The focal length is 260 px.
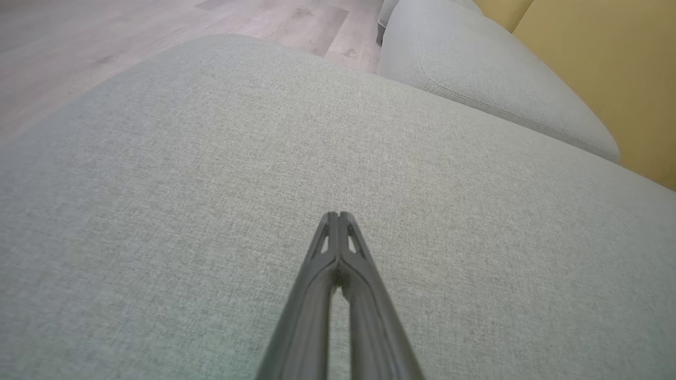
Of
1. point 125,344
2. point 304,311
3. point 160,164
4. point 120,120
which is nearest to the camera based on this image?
point 304,311

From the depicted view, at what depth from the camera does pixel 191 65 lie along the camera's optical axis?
273mm

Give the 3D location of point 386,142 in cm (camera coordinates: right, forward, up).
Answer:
(4.6, 24.7, 5.7)

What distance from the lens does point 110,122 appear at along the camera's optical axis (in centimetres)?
19.5

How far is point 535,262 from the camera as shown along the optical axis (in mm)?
196

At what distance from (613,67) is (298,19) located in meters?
1.52

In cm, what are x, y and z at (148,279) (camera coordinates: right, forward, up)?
(-9.9, 13.2, -4.1)

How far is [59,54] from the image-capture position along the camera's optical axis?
79.2cm

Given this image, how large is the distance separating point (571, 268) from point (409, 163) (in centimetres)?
15.6

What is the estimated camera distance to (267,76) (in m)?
0.28

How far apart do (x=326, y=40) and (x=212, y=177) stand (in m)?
1.52

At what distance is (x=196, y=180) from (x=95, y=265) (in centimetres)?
7.2

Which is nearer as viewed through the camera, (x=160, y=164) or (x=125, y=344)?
(x=125, y=344)

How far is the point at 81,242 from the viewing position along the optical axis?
13.5cm

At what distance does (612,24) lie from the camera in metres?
0.74

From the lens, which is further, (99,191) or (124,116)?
(124,116)

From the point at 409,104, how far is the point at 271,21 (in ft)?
4.83

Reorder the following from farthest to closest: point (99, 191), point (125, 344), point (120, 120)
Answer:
point (120, 120) > point (99, 191) > point (125, 344)

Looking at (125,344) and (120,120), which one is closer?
(125,344)

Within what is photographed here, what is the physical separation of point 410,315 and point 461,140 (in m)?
0.21

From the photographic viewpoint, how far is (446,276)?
0.17 m

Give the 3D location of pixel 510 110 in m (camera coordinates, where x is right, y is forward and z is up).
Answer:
(0.364, 0.534, 0.194)

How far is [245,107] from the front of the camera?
0.24 metres
